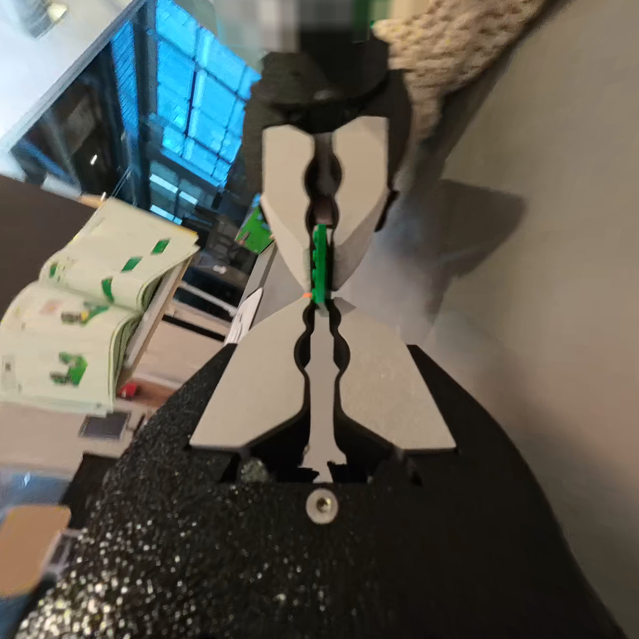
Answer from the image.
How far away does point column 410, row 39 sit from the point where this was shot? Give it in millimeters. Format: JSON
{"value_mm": 190}
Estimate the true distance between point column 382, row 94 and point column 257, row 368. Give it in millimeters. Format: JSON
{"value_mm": 156}
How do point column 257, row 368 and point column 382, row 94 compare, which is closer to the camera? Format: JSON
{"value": "point column 257, row 368"}
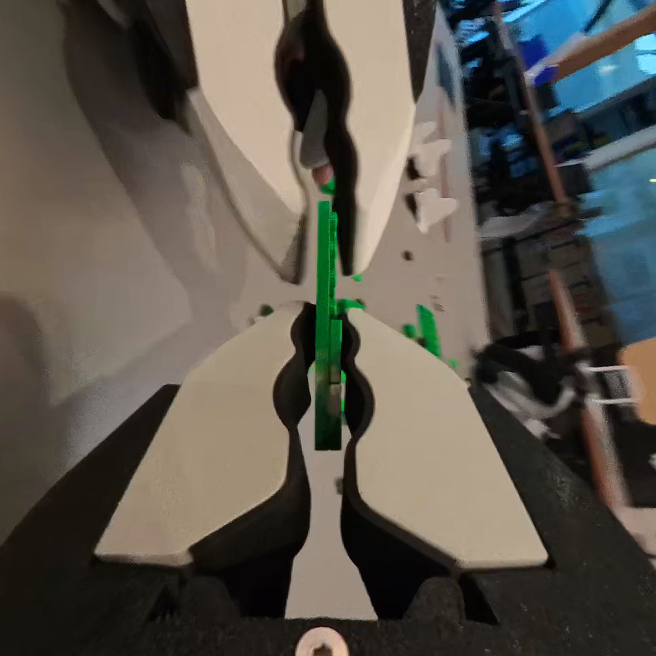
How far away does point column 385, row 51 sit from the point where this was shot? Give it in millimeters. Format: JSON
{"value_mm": 138}
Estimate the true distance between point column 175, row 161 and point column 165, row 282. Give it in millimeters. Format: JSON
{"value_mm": 63}
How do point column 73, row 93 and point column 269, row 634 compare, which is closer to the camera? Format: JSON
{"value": "point column 269, row 634"}
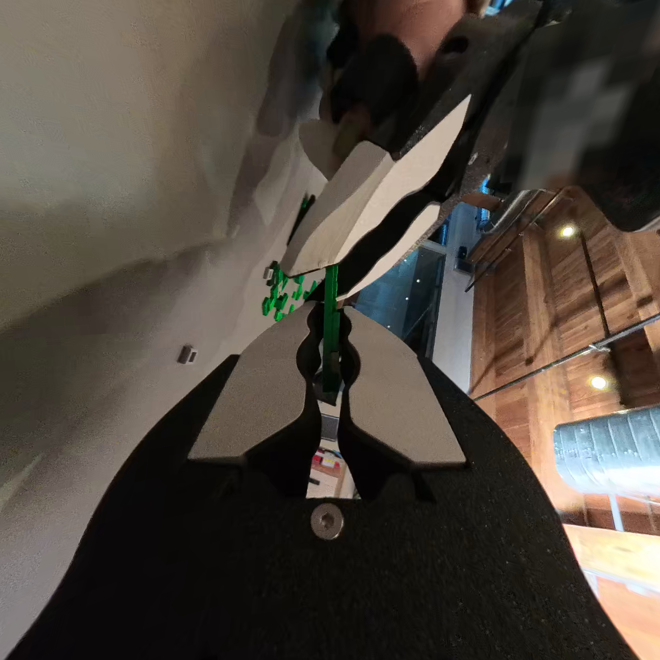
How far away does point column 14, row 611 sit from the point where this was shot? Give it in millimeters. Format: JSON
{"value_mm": 82}
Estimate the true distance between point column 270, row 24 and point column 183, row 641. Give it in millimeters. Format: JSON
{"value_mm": 172}
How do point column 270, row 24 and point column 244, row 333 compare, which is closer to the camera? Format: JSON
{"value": "point column 270, row 24"}
